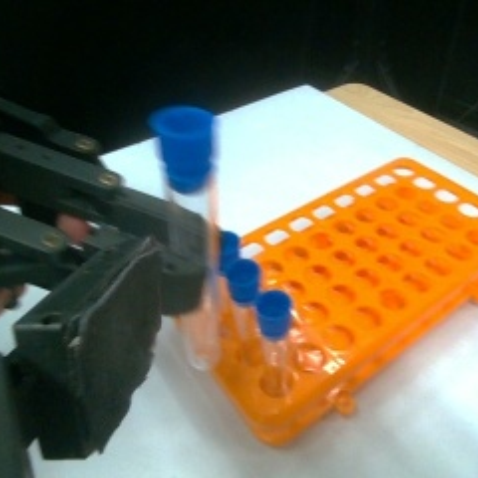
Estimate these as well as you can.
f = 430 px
[request] In this image, is the blue cap at (273, 301) narrower than 3 centimeters? True or false?
[reply] true
[request] How long is the blue cap at (273, 301) in reality?
[reply] approx. 2.0 centimeters
[request] The blue-capped test tube at (184, 172) is how far from the camera?
[reply] approx. 12.4 centimeters
[request] what depth is the blue cap at (273, 301) at
[reply] approx. 18.3 centimeters
